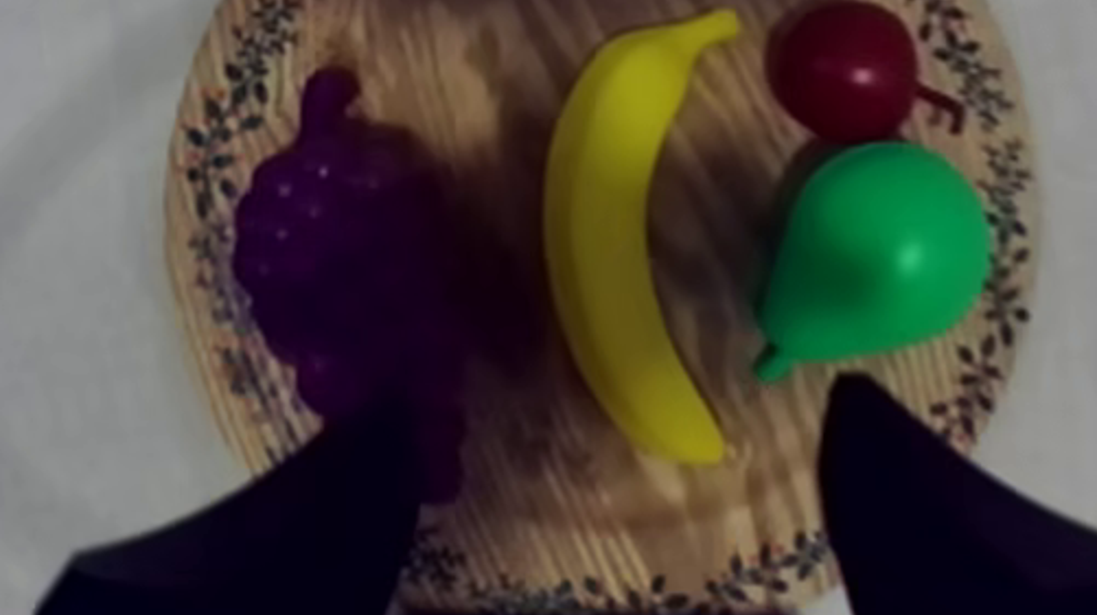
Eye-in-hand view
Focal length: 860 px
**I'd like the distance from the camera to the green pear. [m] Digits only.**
0.242

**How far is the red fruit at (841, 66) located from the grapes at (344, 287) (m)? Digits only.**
0.157

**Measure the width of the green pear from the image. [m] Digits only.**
0.070

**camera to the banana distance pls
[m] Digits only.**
0.248

